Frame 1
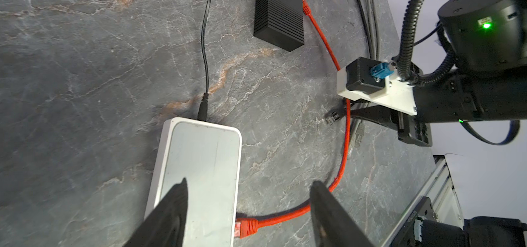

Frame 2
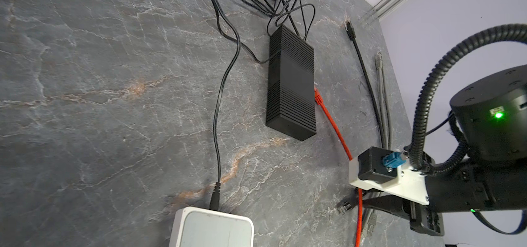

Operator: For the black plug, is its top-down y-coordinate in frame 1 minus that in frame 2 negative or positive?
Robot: negative
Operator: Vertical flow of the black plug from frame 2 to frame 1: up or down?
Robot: up
